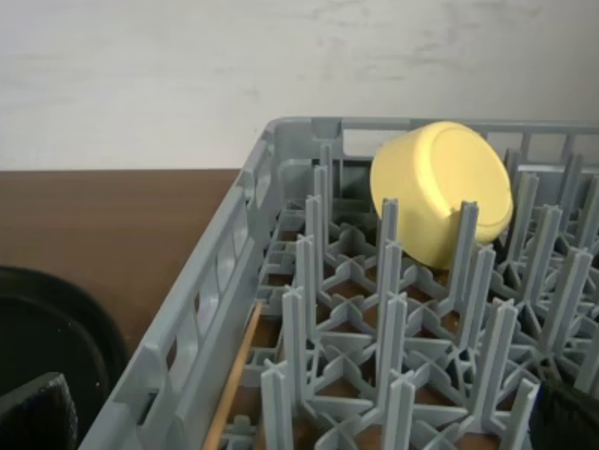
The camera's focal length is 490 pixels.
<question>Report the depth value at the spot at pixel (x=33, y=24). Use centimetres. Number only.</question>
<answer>56.7</answer>
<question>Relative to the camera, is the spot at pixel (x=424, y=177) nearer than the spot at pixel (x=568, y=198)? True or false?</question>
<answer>true</answer>
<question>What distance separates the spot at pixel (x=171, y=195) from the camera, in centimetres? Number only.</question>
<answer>57.6</answer>
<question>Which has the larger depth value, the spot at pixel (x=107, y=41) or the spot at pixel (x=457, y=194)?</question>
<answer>spot at pixel (x=107, y=41)</answer>
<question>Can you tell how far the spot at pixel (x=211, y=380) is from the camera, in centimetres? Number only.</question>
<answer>27.3</answer>
